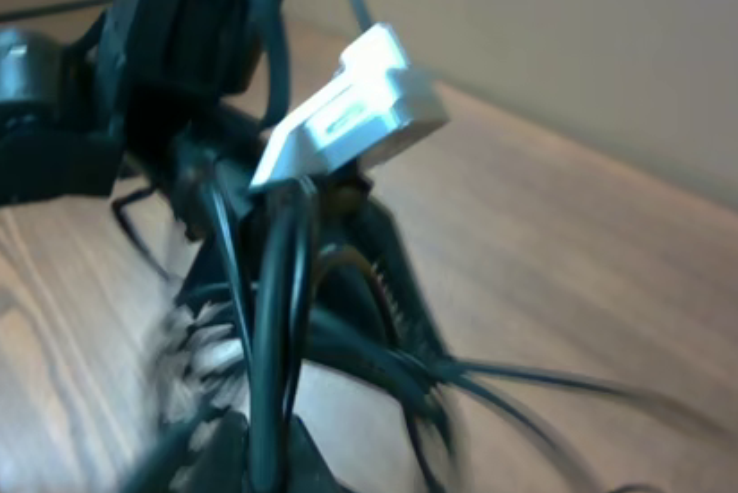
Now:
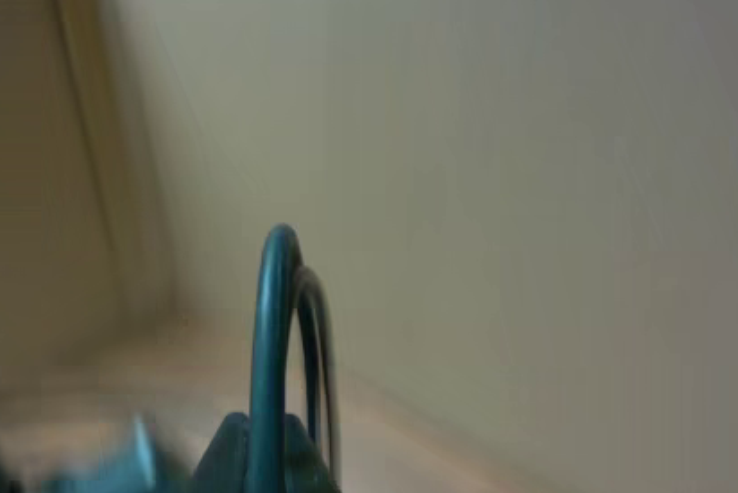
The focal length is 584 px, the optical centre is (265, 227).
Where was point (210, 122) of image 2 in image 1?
out of view
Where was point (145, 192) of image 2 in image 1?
out of view
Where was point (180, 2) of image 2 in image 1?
out of view
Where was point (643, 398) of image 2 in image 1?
out of view
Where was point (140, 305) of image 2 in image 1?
hidden
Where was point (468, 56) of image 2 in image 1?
out of view
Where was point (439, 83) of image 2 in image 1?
out of view
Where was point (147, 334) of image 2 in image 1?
hidden
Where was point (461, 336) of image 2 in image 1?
[550, 10]
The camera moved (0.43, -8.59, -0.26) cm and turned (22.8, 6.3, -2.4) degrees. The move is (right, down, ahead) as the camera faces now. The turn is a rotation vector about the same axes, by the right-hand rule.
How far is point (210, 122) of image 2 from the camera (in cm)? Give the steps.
Same point in image 1: out of view, so can't triangulate
Estimated depth: about 88.2 cm
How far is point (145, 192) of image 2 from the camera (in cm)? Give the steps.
Same point in image 1: out of view, so can't triangulate
Estimated depth: about 106.4 cm
